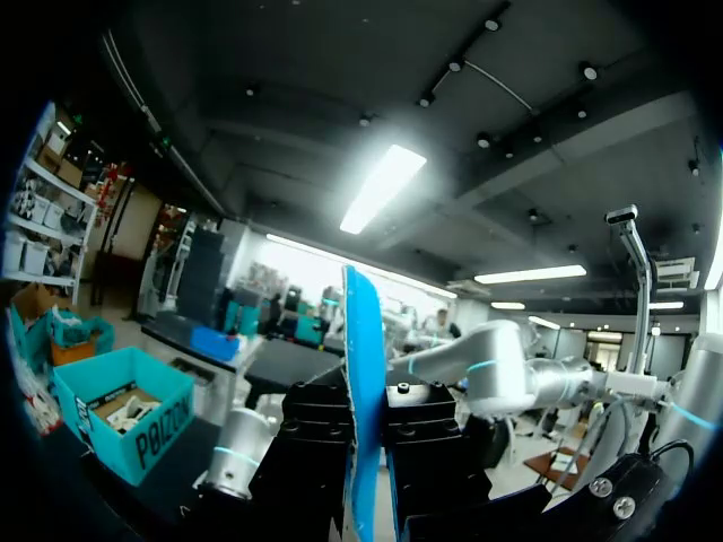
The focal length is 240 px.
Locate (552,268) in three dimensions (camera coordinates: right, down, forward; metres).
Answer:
(2.731, -0.177, 2.855)

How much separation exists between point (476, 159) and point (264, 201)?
5.222 meters

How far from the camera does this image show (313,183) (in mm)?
4251

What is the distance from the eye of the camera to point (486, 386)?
1.169 ft

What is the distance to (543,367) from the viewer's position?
1.301 ft

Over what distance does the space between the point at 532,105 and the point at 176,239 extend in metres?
5.059

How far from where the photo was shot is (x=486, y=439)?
5.153 ft

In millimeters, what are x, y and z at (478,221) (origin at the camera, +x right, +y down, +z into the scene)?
(1632, -893, 3345)

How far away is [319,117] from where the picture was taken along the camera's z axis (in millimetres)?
2395

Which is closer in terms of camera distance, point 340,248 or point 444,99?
point 444,99

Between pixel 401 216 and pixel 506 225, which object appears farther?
pixel 401 216

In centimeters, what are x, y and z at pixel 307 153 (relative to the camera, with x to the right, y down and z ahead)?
(-99.9, -197.2, 323.9)

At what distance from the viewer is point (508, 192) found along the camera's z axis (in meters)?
2.829

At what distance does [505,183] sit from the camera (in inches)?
85.56

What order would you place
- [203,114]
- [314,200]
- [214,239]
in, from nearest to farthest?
[214,239], [203,114], [314,200]

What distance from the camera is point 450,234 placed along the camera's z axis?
464.4 centimetres

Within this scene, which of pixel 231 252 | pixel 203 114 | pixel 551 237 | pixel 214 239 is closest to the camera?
pixel 214 239

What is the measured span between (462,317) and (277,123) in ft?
21.085

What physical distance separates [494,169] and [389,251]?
4079 mm

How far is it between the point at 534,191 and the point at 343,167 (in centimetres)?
290.1

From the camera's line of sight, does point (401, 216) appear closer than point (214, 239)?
No

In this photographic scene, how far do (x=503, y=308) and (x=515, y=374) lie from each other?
24.681 feet

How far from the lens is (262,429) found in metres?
0.365
